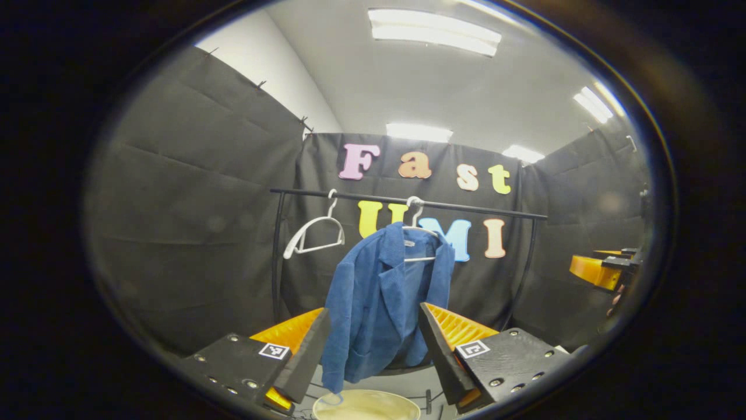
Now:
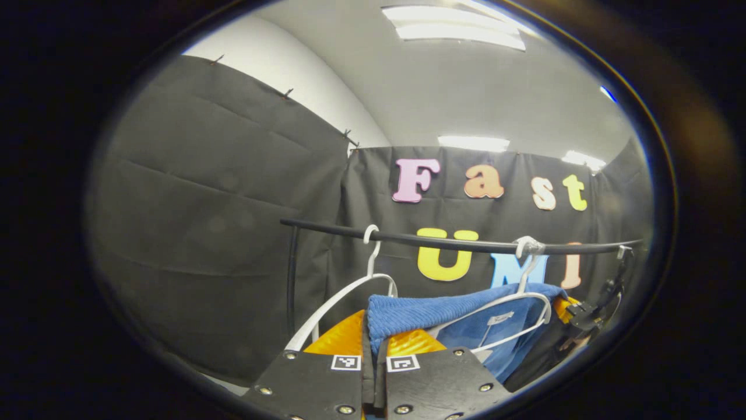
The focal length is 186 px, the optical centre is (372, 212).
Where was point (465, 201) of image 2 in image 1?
[398, 180]
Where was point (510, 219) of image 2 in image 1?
[435, 195]
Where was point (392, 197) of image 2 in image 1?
[338, 175]
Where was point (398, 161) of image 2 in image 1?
[346, 145]
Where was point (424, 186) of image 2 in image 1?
[365, 167]
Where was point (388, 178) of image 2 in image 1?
[336, 159]
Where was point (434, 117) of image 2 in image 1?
[384, 105]
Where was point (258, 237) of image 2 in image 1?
[232, 208]
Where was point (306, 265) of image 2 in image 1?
[268, 232]
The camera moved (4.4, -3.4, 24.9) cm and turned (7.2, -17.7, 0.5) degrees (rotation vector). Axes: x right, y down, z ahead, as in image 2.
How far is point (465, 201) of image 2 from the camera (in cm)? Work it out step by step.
In image 1: (398, 180)
Lens distortion: too large to triangulate
Depth by eye ≈ 97.1 cm
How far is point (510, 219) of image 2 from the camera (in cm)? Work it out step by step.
In image 1: (435, 195)
Lens distortion: too large to triangulate
Depth by eye ≈ 82.5 cm
